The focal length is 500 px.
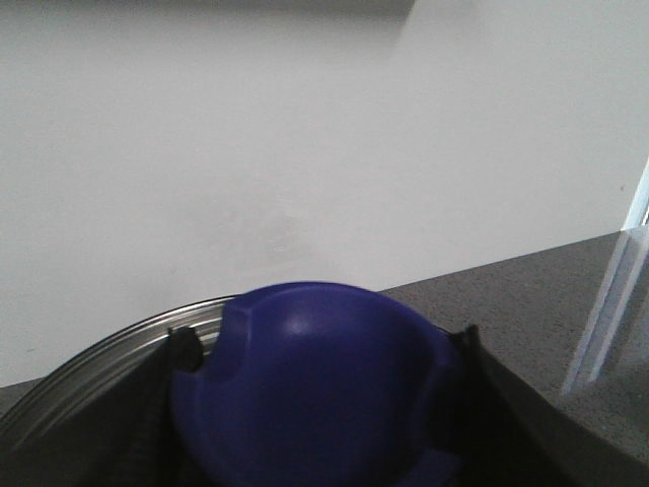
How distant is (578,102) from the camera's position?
20.53 inches

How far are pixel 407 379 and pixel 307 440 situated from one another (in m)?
0.025

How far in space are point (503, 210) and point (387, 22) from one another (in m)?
0.257

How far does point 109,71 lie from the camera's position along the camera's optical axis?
30.5cm

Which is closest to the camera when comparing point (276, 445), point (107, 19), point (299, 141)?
point (276, 445)

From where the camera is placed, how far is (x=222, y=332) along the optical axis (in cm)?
11.2

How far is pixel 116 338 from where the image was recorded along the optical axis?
166 mm

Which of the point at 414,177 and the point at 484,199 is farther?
the point at 484,199

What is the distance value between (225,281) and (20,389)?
0.161m

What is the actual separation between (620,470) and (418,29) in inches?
14.96

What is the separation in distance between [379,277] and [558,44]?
10.89 inches

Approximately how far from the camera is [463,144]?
47.2 cm

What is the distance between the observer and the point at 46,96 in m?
0.296

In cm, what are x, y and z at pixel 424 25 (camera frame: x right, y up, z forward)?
(7.8, 15.6, 39.7)

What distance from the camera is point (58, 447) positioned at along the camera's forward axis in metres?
0.067

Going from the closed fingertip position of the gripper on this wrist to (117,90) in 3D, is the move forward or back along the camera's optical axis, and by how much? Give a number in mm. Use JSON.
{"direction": "forward", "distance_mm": 196}

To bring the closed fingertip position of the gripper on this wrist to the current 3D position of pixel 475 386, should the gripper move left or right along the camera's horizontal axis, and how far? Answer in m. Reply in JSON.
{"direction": "right", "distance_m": 0.028}

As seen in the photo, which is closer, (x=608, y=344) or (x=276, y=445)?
(x=276, y=445)

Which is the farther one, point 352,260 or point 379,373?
point 352,260

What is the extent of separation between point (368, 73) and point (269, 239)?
0.509ft

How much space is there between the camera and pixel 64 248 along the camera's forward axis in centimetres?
33.8

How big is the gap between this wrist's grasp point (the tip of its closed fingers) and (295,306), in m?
0.015

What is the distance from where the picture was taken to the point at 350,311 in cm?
12.2

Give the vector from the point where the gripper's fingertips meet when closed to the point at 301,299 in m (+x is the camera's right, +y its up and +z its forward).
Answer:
(-0.005, 0.014, 0.005)

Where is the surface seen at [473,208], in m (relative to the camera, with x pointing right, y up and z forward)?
(0.153, 0.015, 0.517)

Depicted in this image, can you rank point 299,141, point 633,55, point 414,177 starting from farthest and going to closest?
point 633,55 → point 414,177 → point 299,141

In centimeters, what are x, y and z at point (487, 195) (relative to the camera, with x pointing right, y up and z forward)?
(16.8, 2.9, 51.9)
